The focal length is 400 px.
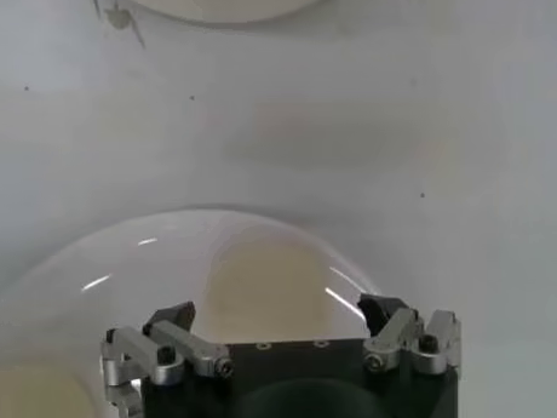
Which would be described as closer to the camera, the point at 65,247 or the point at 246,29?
the point at 65,247

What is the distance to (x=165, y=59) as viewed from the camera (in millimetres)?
288

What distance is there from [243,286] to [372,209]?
11.6 centimetres

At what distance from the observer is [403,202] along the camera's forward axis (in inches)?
12.46

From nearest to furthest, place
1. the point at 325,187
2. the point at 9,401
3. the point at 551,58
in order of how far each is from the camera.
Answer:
the point at 9,401
the point at 325,187
the point at 551,58

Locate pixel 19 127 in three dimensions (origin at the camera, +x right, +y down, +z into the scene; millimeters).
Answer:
(-175, -55, 259)

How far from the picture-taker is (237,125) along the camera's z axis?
11.57 inches

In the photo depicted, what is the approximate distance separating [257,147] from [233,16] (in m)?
0.101

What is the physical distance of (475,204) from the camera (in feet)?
1.086

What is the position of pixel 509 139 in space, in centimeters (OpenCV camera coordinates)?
(19.5, -5.8, 34.6)

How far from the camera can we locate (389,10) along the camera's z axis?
0.337m

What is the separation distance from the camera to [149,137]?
0.912 ft

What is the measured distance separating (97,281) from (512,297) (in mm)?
315

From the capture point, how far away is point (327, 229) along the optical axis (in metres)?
0.298

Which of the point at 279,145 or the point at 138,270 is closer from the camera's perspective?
the point at 138,270

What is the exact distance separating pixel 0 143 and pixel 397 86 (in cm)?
29.6

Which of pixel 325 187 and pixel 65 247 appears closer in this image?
pixel 65 247

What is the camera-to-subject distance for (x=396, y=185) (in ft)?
1.040

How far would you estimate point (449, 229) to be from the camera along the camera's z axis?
323mm

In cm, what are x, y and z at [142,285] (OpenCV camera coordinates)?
(-8.9, 5.0, 25.4)

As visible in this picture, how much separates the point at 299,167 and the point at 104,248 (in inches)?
5.81

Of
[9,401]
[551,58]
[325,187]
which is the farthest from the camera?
[551,58]

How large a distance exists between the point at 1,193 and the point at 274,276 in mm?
188
